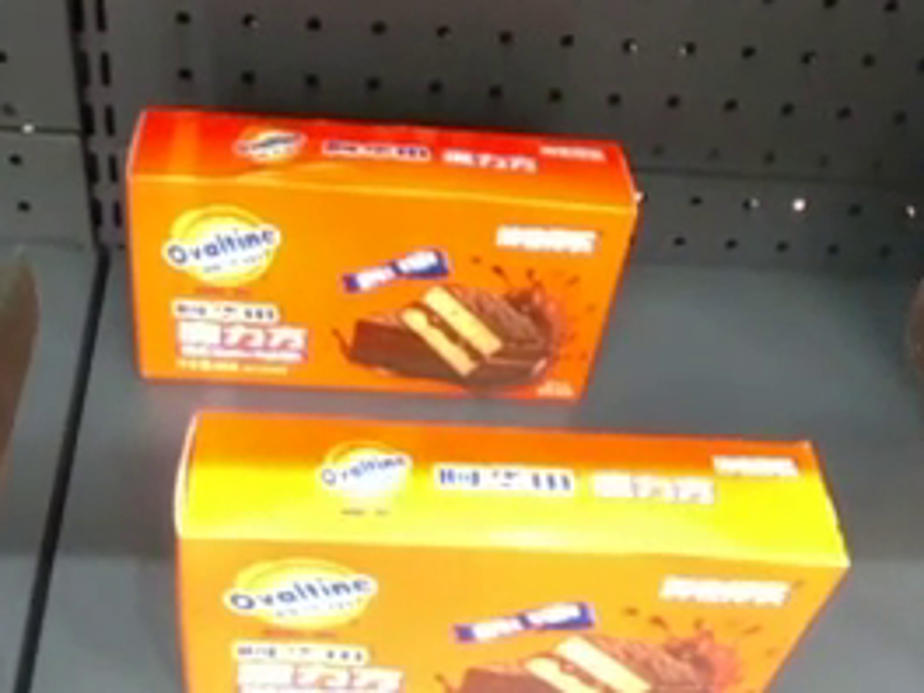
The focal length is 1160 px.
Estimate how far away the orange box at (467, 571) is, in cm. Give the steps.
Actual size ~ 17.5 cm
Opposite edges: (181, 563), (839, 583)
Size in pixels = sqrt((839 - 181)**2 + (583 - 563)**2) = 658 px
Distance = focal length * actual size / size in pixels = 1160 * 17.5 / 658 = 30.9 cm
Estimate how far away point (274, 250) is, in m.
0.412
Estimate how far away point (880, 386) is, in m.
0.492
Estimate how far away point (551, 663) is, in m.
0.339
